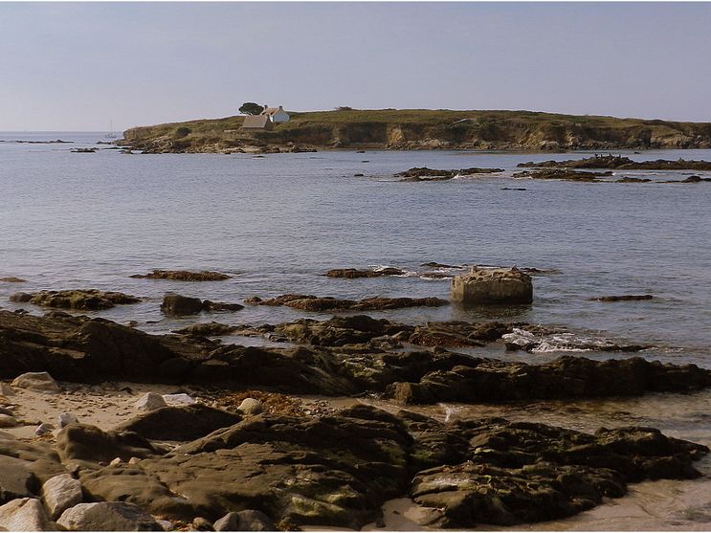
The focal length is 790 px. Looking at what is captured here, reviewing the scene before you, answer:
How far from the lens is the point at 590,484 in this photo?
39.5 ft

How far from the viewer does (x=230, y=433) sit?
1195cm

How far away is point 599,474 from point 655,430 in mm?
2057

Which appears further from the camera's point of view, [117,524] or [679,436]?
[679,436]

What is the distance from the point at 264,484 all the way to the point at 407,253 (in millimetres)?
28448

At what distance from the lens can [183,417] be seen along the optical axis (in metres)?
13.2

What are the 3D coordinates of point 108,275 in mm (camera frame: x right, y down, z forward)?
(-10422, 365, 33529)

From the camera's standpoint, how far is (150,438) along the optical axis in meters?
12.7

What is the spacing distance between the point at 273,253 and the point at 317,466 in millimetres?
27891

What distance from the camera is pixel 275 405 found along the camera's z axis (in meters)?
15.8

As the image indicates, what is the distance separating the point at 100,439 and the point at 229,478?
228 cm

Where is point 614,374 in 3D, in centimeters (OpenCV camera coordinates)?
(575, 240, 1739)

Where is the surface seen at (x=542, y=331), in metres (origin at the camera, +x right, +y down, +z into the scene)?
(5.40, 1.88, 22.72)

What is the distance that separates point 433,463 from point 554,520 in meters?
2.05

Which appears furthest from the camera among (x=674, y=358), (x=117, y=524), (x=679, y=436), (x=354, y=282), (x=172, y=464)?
(x=354, y=282)

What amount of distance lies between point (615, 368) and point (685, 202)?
49.2m

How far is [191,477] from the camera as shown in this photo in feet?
35.1

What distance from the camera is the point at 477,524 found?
1077 centimetres

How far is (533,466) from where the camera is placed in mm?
12275

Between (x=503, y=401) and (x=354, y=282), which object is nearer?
(x=503, y=401)

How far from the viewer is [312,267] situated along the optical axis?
34607 mm

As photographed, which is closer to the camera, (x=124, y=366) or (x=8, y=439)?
(x=8, y=439)

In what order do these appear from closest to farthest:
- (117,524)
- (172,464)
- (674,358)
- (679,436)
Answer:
(117,524)
(172,464)
(679,436)
(674,358)
